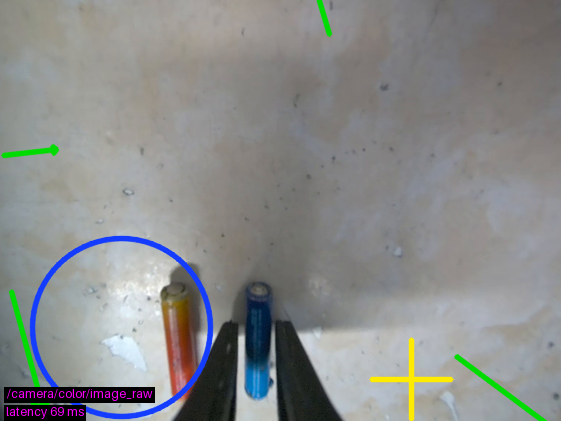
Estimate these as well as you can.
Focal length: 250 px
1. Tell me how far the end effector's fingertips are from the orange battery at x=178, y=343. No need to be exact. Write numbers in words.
one inch
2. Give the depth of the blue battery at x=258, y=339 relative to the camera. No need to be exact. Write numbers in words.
four inches
